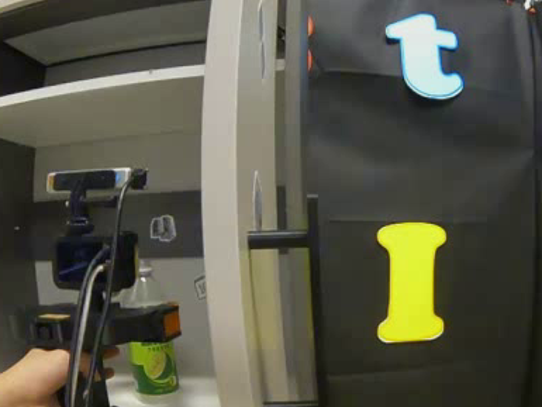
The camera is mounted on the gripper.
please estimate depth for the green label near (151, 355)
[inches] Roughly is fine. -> 22 in
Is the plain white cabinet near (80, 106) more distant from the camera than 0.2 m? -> yep
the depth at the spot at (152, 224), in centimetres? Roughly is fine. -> 79 cm
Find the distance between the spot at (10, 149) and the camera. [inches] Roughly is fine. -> 28 in
